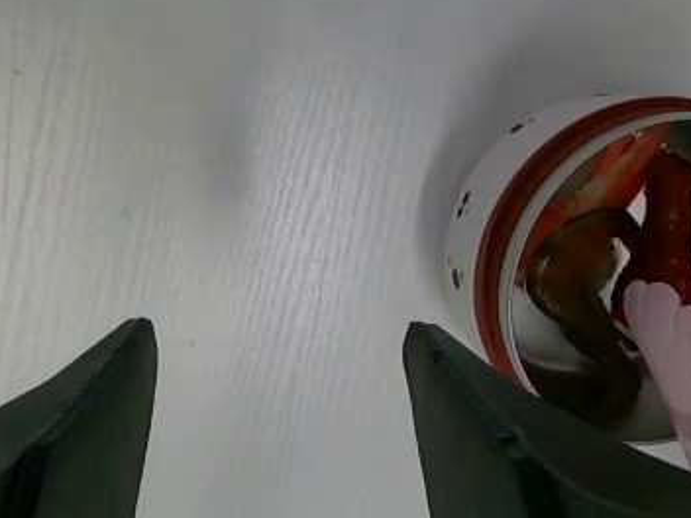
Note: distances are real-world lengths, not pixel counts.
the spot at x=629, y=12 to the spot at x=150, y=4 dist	16.9 cm
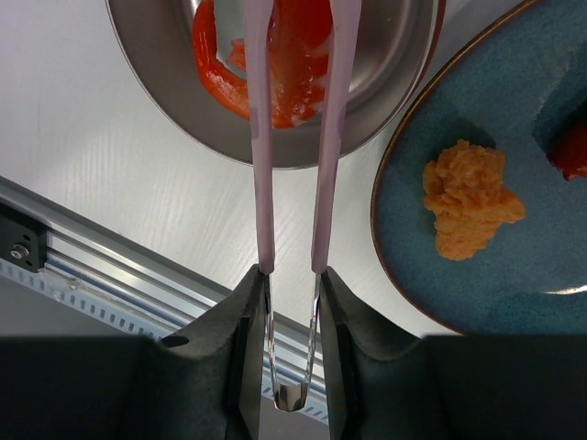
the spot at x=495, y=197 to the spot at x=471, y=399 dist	13.5 cm
